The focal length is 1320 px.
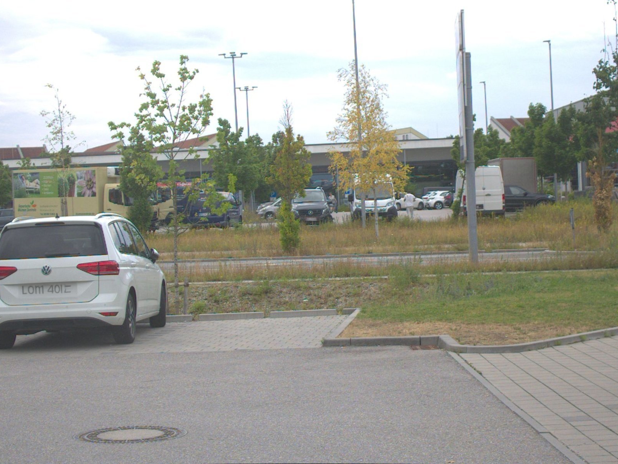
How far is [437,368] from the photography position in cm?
1262

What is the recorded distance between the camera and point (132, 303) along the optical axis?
16.2 m

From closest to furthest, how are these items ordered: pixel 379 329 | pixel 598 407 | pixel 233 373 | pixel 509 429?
pixel 509 429 → pixel 598 407 → pixel 233 373 → pixel 379 329

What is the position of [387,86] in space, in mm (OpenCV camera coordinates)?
(3177, -5837, 53387)

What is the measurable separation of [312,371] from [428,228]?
44300 millimetres

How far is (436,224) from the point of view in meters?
58.9

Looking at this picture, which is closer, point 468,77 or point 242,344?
point 242,344

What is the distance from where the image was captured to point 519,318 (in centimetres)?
1678

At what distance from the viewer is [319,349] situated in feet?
49.0

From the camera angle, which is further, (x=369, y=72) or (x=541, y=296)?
(x=369, y=72)

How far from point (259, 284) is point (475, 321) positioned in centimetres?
1215

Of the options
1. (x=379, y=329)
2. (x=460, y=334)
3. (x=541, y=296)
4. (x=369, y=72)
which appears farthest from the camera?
(x=369, y=72)

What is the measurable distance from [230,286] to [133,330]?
12.1m

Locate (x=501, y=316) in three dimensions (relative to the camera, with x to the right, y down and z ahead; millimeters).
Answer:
(2467, 1079, 16934)

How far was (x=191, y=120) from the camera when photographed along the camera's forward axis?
24635 mm

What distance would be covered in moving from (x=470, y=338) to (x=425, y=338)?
502mm

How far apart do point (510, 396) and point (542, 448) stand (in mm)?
2374

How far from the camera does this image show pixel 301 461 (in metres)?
8.06

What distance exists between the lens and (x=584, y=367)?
12247 mm

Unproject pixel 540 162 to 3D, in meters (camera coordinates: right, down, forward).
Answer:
(14.00, -4.17, 79.94)

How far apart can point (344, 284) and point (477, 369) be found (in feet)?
51.1

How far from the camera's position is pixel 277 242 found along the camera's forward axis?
52.1 metres

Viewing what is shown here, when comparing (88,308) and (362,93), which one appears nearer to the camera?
(88,308)
